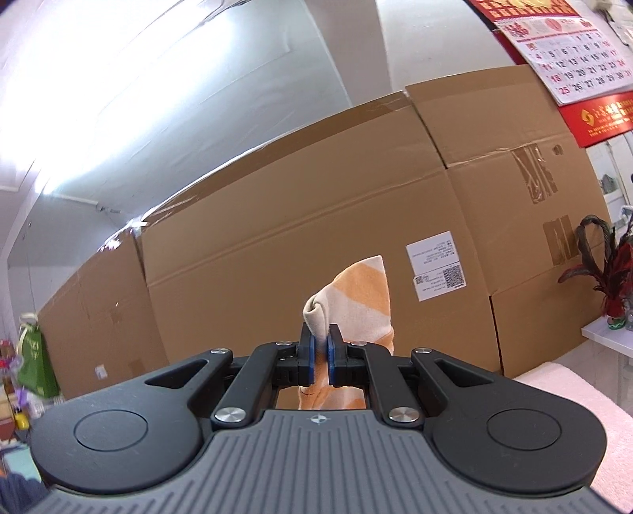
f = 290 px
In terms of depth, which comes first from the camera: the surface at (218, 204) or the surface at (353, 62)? surface at (218, 204)
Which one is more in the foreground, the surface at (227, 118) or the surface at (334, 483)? surface at (334, 483)
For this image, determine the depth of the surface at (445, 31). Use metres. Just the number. 1.156
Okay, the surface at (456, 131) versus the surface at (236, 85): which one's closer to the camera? surface at (456, 131)
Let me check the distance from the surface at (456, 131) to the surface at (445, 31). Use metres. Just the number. 1.392
